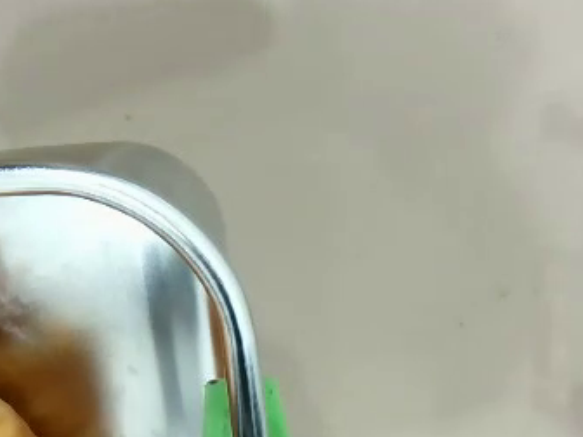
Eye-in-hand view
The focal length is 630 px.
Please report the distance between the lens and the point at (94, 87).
10.8 inches
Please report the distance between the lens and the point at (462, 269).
11.7 inches
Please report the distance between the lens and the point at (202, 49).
10.5 inches
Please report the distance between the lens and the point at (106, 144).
11.2 inches
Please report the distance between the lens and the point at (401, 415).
12.9 inches
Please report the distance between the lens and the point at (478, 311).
11.9 inches
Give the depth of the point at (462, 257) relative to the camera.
11.6 inches
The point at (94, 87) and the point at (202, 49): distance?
2.1 inches
